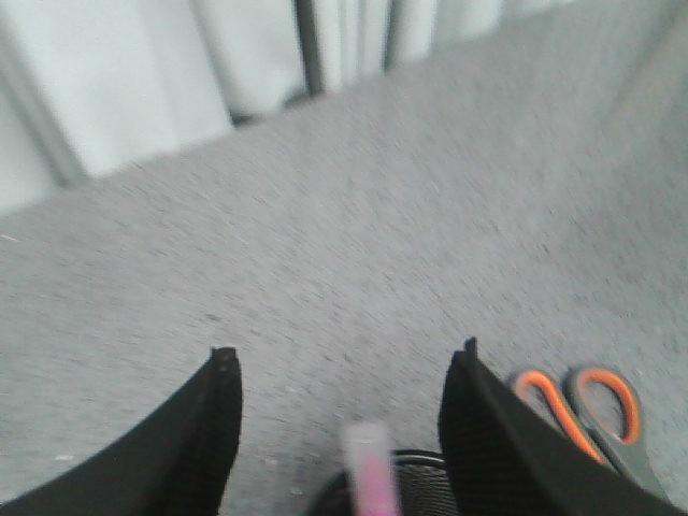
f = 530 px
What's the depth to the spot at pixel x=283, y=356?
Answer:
In this image, the depth of the spot at pixel x=283, y=356 is roughly 0.319 meters.
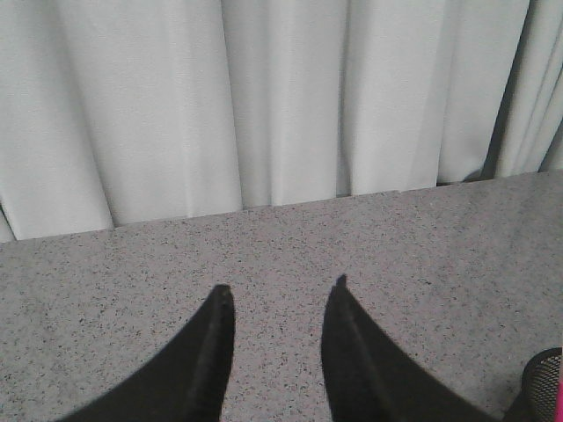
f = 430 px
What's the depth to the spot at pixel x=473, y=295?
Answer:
In this image, the depth of the spot at pixel x=473, y=295 is roughly 0.460 meters.
